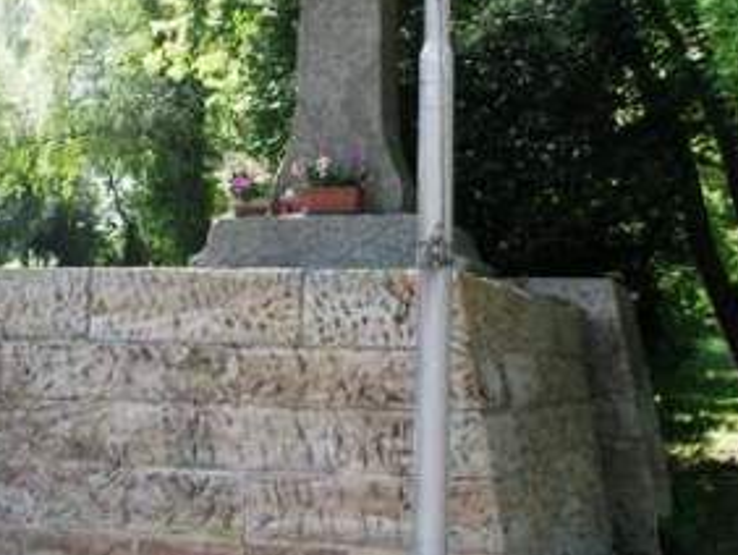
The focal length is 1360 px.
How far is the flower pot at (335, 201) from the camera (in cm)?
691.4
